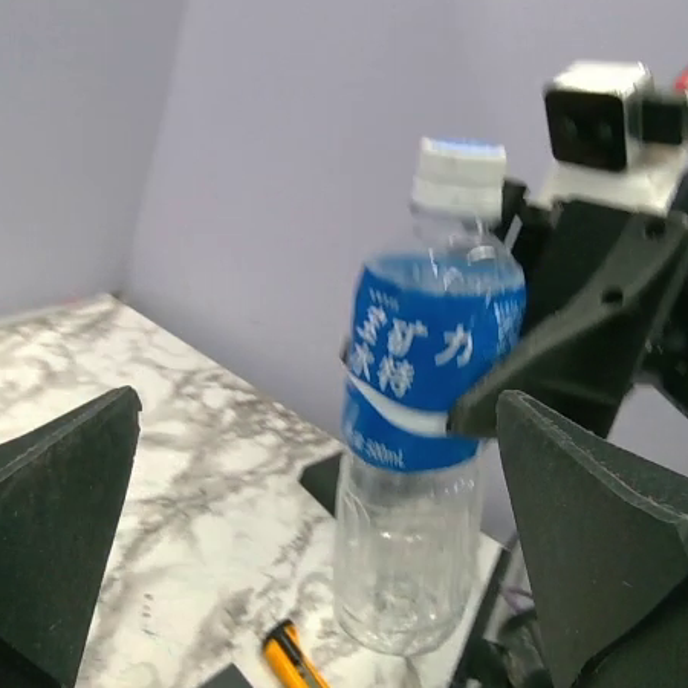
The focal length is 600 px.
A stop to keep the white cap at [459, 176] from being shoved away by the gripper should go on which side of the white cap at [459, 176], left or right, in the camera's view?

Right.

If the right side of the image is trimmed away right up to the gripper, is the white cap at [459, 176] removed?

Yes.

